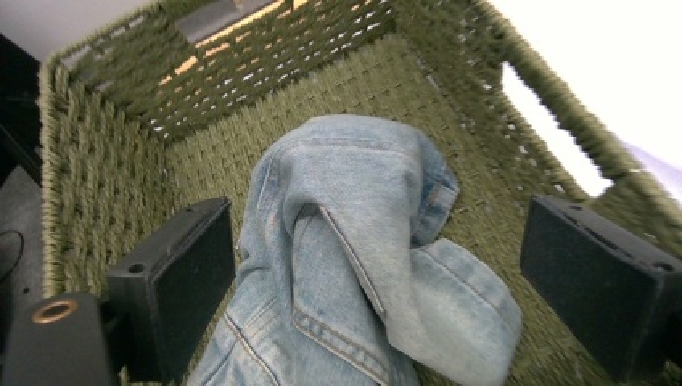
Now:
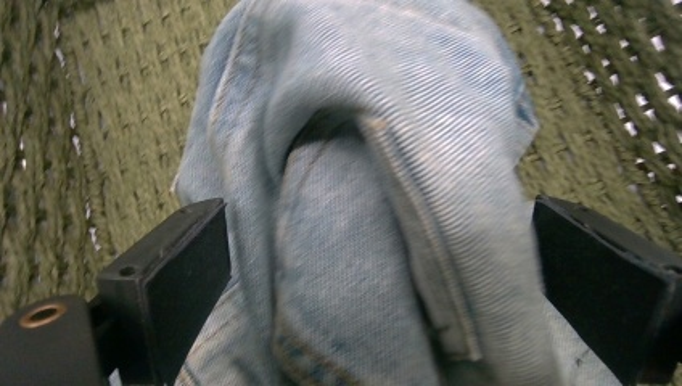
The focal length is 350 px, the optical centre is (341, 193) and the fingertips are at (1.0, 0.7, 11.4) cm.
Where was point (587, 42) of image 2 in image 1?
[487, 133]
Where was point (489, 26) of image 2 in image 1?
[409, 139]
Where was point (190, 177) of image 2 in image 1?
[247, 239]
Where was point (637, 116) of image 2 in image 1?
[523, 178]
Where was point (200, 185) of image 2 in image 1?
[253, 243]
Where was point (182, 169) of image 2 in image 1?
[242, 235]
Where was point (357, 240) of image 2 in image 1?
[327, 261]
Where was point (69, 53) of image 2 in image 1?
[171, 169]
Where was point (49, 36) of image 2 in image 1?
[160, 160]
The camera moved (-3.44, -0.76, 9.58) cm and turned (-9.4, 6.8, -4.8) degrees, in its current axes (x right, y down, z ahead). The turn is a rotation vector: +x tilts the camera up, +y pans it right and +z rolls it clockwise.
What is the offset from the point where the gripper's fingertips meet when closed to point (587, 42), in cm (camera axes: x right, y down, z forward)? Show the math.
Same point in image 1: (487, 133)
Lens distortion: small
With the camera's turn undone = (487, 133) rotated by (9.4, -6.8, 4.8) degrees = (452, 87)
Disparity in x = 452 - 587 = -135 px
Pixels from centre = 452 - 341 = 111 px
Depth = (focal length * move right - pixels from centre * move ahead) / disparity = (350 * (-3.44) - 111 * 9.58) / (-135) = (-1204 - 1063.38) / (-135) = -2267.38 / (-135) = 16.8 cm
Right of the camera: about 12.0 cm
Down from the camera: about -7.3 cm
From the fingertips = (right, down, depth) - fingertips = (12.0, -7.3, 16.8) - (1.0, 0.7, 11.4) = (11.0, -8.0, 5.4) cm
Would closing now pinch that exact spot? no
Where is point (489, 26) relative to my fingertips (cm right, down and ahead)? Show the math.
Same point in image 1: (409, 139)
Lens distortion: small
With the camera's turn undone = (409, 139) rotated by (9.4, -6.8, 4.8) degrees = (375, 84)
Disparity in x = 375 - 489 = -114 px
Pixels from centre = 375 - 341 = 34 px
Depth = (focal length * move right - pixels from centre * move ahead) / disparity = (350 * (-3.44) - 34 * 9.58) / (-114) = (-1204 - 325.72) / (-114) = -1529.72 / (-114) = 13.4 cm
Right of the camera = (x - centre x) * depth / focal length = (489 - 341) * 13.4 / 350 = 5.7 cm
Down from the camera = (y - centre y) * depth / focal length = (26 - 193) * 13.4 / 350 = -6.4 cm
From the fingertips = (right, down, depth) - fingertips = (5.7, -6.4, 13.4) - (1.0, 0.7, 11.4) = (4.7, -7.1, 2.0) cm
Would closing now pinch that exact spot? no
